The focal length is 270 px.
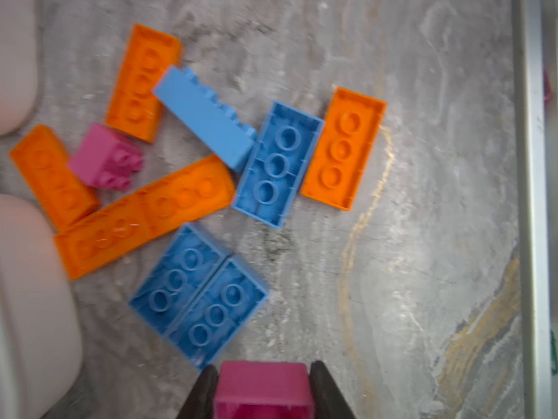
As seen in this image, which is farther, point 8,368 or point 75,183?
point 75,183

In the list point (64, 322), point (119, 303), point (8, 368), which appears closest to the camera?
point (8, 368)

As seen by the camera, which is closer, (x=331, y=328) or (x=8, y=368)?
(x=8, y=368)

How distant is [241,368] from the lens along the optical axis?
85 mm

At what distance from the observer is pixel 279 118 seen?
16.4 centimetres

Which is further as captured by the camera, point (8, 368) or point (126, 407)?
point (126, 407)

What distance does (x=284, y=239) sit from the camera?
0.594 feet

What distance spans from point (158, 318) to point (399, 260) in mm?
160

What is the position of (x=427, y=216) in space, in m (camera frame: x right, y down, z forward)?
(0.094, 0.005, 0.177)

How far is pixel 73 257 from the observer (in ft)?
0.59

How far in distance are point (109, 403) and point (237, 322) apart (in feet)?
0.41

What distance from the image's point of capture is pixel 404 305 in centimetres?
17.7

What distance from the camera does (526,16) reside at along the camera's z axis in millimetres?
177

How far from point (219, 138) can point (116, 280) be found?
4.98 inches

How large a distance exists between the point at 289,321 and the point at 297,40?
0.17 meters

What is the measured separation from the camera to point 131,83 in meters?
0.18

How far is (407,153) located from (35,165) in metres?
0.25

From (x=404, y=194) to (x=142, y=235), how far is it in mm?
175

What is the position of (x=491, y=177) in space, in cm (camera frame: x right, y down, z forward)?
(13.1, -1.8, 17.6)

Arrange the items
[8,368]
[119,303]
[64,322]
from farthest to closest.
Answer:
[119,303]
[64,322]
[8,368]

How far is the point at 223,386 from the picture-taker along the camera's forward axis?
0.08 metres

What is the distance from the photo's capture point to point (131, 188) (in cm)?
18.8

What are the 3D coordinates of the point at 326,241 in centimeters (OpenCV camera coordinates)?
(3.1, 2.1, 18.0)
